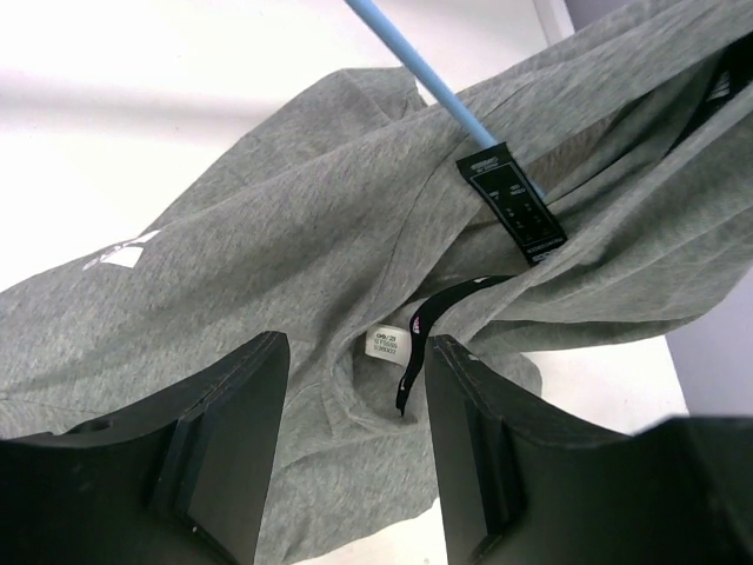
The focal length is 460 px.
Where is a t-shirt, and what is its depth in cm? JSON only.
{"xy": [338, 214], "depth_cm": 16.5}
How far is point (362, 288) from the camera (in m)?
0.198
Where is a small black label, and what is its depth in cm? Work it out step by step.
Location: (490, 171)
Endpoints: (495, 213), (534, 188)
Span in pixels = √((534 − 495)² + (213 − 188)²) = 46 px
Real span ≈ 1.5 cm
Depth = focal length × real span ÷ span in pixels = 460 × 1.5 ÷ 46 = 15.0 cm
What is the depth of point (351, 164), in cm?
15.4
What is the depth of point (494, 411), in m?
0.082
